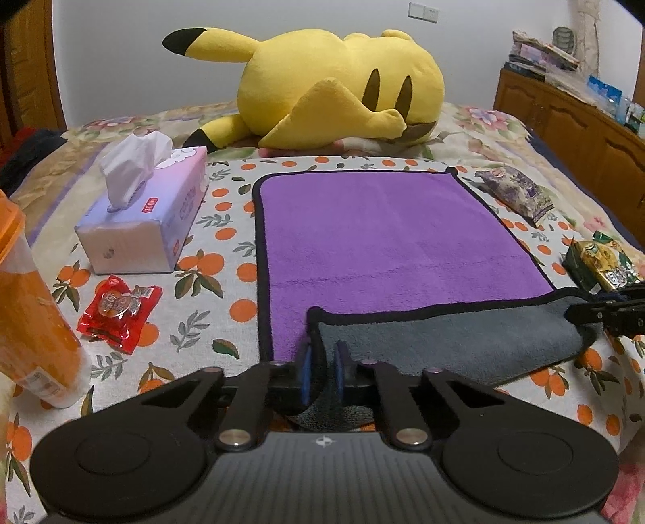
| the spot at pixel (x=258, y=69) depth value (mm) | 383 |
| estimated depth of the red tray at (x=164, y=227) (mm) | red tray not found |
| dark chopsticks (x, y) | not found |
| yellow plush position in the image | (x=335, y=89) |
